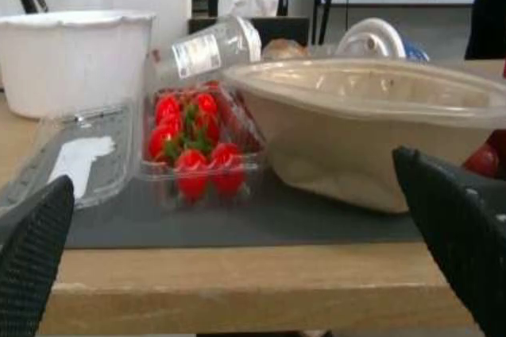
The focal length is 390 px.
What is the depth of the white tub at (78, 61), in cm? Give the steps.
Actual size ≈ 17.2 cm
Opposite edges: (0, 68), (145, 56)
Apparent size = √((145 - 0)² + (68 - 56)²) = 145 px
Distance from the camera = focal length × actual size / apparent size = 390 × 17.2 / 145 = 46.3 cm
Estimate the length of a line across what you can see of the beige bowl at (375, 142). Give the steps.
Actual size ≈ 11.6 cm
Opposite edges: (366, 207), (387, 59)
Apparent size = √((387 - 366)² + (207 - 59)²) = 149 px
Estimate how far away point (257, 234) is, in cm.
24.2
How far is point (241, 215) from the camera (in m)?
0.261
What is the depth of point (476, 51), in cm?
177.1
